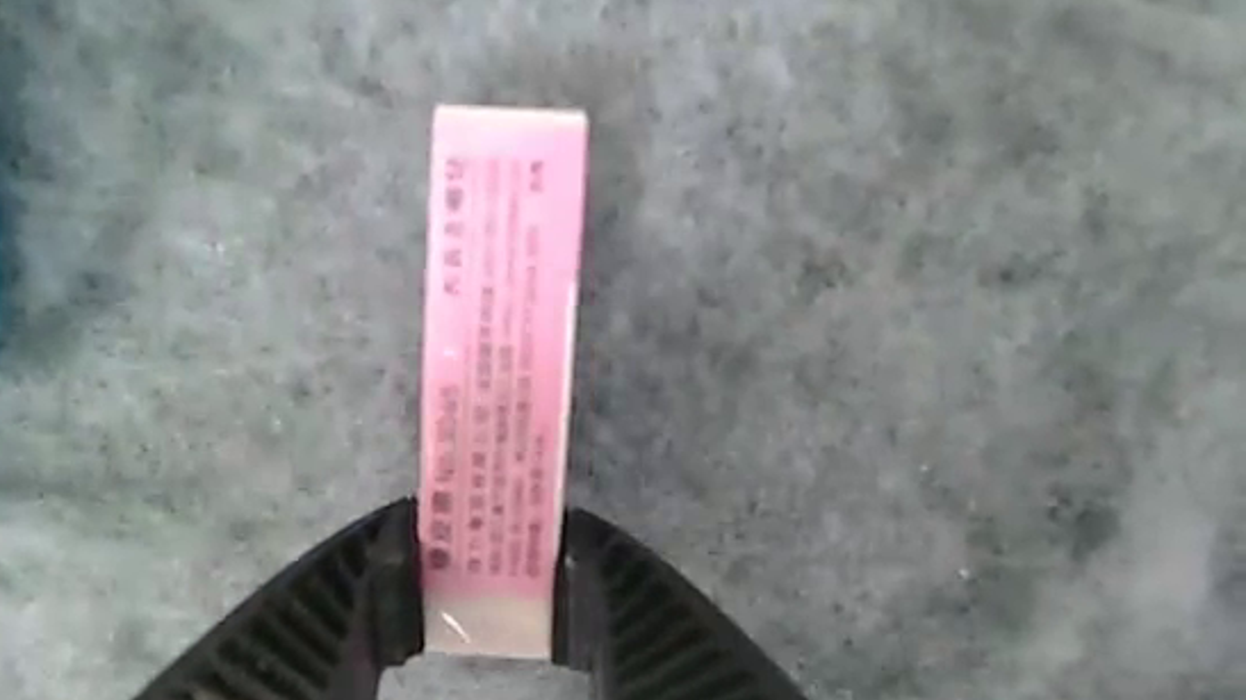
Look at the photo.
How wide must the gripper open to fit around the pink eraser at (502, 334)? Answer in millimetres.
I'd put it at 17 mm.

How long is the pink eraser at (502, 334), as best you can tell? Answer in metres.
Approximately 0.062 m.

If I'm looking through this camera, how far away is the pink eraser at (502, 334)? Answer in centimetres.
Roughly 11.1 cm.

